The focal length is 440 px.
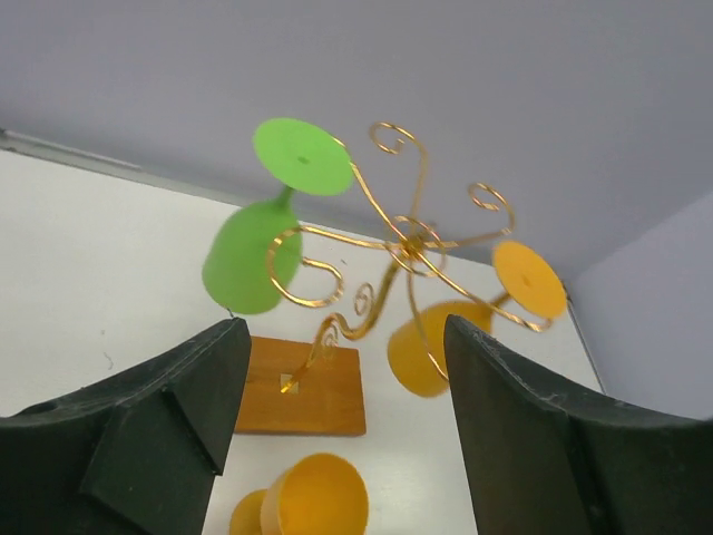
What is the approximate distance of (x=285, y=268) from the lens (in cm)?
37.7

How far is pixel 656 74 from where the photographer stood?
2.011 ft

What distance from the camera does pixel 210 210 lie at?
0.674 metres

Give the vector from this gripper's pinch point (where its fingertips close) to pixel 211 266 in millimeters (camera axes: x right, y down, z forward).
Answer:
(-130, -21, 240)

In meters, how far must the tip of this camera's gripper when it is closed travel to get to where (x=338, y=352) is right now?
0.491

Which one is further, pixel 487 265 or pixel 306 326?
pixel 487 265

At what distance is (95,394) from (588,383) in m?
0.994

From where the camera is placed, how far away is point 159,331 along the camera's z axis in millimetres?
538

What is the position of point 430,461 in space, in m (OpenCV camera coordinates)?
(0.099, 0.272, 0.621)

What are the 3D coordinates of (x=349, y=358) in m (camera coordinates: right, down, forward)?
(-0.018, 0.125, 0.630)

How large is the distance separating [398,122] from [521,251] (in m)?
0.346

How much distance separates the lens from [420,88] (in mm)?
599

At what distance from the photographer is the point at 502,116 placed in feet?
2.138

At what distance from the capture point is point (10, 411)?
0.429 m

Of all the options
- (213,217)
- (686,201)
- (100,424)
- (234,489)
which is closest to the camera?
(100,424)

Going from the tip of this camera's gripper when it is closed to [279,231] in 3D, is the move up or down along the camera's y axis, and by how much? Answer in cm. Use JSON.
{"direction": "up", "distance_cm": 4.9}

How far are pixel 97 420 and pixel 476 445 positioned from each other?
0.081 meters

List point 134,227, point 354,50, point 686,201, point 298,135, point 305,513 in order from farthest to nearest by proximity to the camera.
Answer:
point 686,201
point 134,227
point 354,50
point 305,513
point 298,135

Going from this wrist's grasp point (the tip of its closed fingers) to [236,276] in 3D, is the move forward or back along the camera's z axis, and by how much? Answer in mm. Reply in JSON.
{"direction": "forward", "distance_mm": 225}

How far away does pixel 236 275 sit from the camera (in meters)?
0.375

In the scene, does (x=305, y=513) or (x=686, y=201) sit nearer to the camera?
(x=305, y=513)

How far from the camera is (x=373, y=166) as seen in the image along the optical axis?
2.341 ft

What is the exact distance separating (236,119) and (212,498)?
589mm

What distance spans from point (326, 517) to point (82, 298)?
0.381m

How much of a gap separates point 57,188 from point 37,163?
0.048 meters

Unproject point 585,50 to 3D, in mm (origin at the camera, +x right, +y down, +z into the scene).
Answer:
(298, -294, 573)

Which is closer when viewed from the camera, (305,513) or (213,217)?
(305,513)
